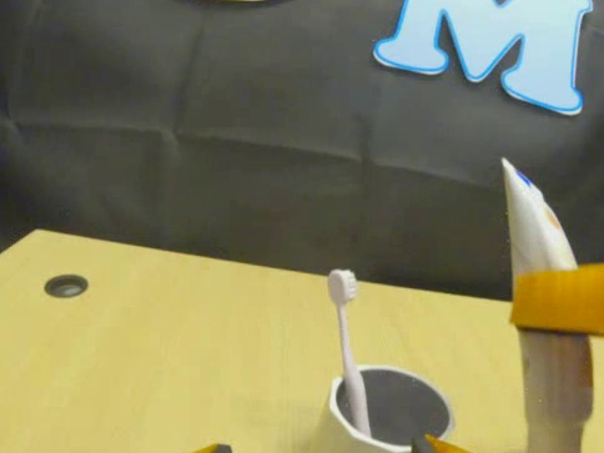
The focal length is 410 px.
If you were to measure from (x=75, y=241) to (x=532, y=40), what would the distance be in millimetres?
854

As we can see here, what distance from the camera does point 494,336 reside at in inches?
19.82

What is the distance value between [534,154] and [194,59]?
59.5cm

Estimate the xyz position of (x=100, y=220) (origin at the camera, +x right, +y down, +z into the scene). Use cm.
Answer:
(-35.7, -2.1, 64.6)

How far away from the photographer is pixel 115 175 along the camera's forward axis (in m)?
0.623

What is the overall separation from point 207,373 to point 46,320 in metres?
0.199

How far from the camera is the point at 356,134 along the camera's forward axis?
1.991ft

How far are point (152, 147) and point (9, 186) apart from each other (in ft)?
1.063

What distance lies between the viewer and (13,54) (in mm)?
535

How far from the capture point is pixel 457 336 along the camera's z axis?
1.604 feet

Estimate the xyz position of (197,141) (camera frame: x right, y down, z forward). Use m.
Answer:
(-0.165, -0.156, 0.609)

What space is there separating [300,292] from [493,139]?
42.8 centimetres

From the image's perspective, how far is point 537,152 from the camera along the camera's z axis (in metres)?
0.608

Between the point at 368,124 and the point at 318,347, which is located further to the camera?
the point at 368,124

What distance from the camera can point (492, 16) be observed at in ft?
1.750

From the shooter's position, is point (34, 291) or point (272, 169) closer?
point (34, 291)

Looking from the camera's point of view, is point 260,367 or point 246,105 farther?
point 246,105

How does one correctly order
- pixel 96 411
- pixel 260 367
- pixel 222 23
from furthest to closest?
pixel 222 23 > pixel 260 367 > pixel 96 411

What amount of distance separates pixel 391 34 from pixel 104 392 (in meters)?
0.655

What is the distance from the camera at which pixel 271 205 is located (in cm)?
64.0

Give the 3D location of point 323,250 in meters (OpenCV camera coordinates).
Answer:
(0.036, 0.044, 0.662)

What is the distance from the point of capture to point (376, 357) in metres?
0.419

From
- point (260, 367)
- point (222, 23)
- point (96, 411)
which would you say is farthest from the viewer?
point (222, 23)
